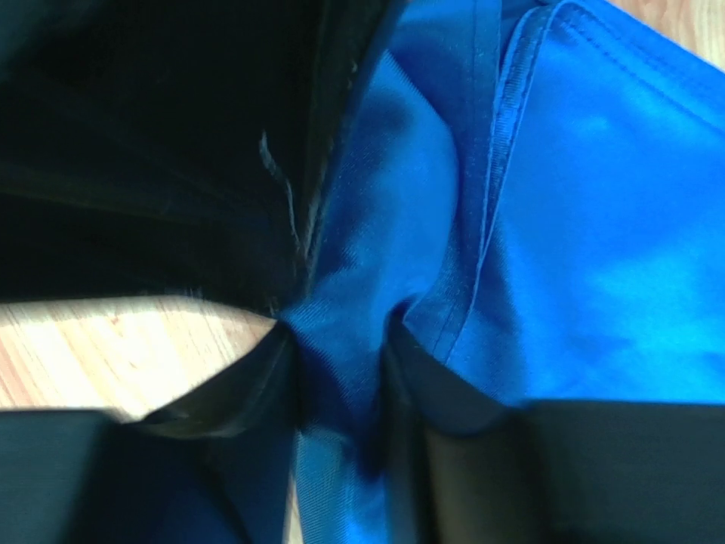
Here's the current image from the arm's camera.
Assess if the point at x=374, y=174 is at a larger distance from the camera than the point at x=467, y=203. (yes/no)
no
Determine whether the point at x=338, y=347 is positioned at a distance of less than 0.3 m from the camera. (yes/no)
yes
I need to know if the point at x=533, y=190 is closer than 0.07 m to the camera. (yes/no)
no
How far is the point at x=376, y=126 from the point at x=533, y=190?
0.05 m
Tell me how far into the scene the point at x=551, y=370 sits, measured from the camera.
0.16 m
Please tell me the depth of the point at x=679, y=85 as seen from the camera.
0.15 m
